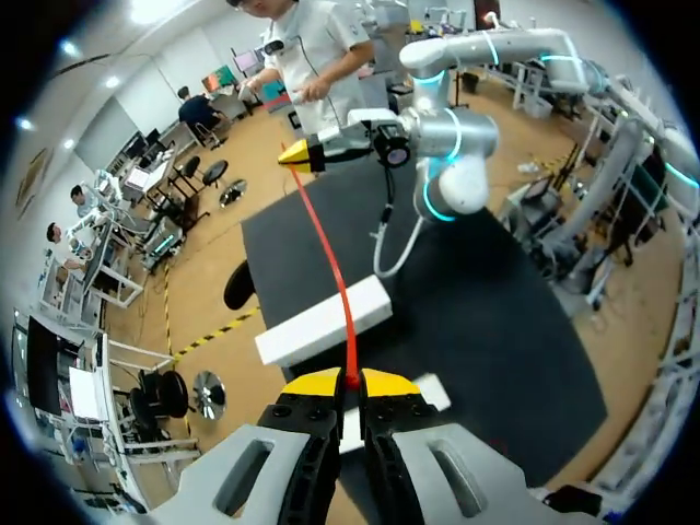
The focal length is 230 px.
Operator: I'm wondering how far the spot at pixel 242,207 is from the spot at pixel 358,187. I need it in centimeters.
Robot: Straight line: 174.7 cm.
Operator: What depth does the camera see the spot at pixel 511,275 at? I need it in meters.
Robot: Roughly 0.484 m from the viewpoint.
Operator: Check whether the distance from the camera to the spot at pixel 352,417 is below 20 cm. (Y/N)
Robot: N
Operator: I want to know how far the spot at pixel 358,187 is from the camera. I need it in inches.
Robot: It's roughly 27.5 in from the lens.
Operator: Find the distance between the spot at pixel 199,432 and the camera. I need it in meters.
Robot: About 1.148 m from the camera.
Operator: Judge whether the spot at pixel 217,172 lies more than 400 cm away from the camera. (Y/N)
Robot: N
